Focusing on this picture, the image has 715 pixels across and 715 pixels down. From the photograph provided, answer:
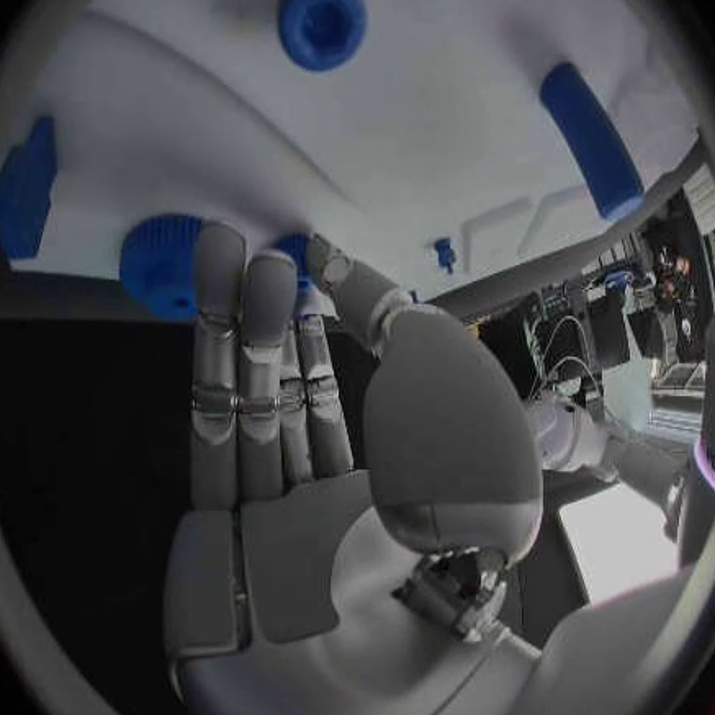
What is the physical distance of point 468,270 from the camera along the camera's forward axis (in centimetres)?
21.3

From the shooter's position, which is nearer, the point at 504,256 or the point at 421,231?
the point at 421,231

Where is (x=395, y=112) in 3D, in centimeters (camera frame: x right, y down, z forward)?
(1.2, -6.0, 5.1)

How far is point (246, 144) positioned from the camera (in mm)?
52

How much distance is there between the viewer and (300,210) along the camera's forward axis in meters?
0.091

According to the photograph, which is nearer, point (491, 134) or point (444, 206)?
point (491, 134)

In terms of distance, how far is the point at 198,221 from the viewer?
0.072 m

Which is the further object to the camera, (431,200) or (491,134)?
(431,200)

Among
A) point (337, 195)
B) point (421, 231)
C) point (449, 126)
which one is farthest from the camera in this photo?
point (421, 231)

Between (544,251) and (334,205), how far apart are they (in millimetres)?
272

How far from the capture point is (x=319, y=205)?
0.301 ft

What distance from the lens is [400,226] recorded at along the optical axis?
4.78 inches

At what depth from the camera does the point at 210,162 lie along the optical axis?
52mm

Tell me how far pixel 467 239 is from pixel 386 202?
8.7 centimetres

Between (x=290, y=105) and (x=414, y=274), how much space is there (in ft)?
0.580

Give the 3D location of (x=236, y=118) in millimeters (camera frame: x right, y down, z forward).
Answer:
(-35, -55, 43)

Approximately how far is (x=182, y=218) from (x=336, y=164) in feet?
0.216

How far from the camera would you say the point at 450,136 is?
0.062 meters

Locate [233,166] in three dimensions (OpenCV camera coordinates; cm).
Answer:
(-4.3, -5.3, 5.8)

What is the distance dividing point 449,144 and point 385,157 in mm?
26

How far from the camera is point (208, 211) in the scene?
0.235ft

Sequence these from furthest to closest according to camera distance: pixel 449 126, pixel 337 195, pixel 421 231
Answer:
pixel 421 231
pixel 337 195
pixel 449 126

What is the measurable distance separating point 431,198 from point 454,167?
0.021 m
